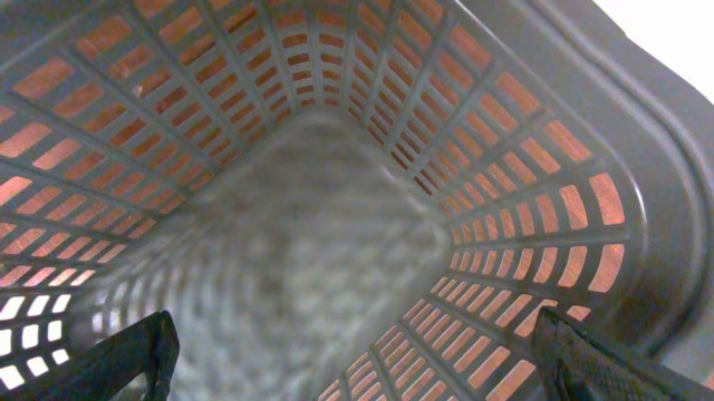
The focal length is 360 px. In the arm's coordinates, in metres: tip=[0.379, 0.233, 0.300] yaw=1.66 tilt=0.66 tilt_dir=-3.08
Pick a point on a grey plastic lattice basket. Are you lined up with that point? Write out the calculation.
Grey plastic lattice basket: at (397, 121)
Spot straight below the gripper: (349, 289)
Offset right in the image: about 0.039 m
Offset up in the image: about 0.148 m
Image right, in the arm's axes = (cos(yaw), sin(yaw)) = (cos(1.66), sin(1.66)) = (-0.089, 0.996)
Image up, in the arm's axes = (-sin(yaw), cos(yaw)) = (-0.996, -0.089)
Move = offset right * image right + offset up * image up = 0.039 * (-0.089, 0.996) + 0.148 * (-0.996, -0.089) = (-0.151, 0.026) m
New position = tip + move = (0.379, 0.233) + (-0.151, 0.026) = (0.228, 0.259) m
Length of the move = sqrt((-0.151)^2 + 0.026^2) = 0.153 m
Lined up (within 0.02 m)? 0.153 >= 0.02, so no
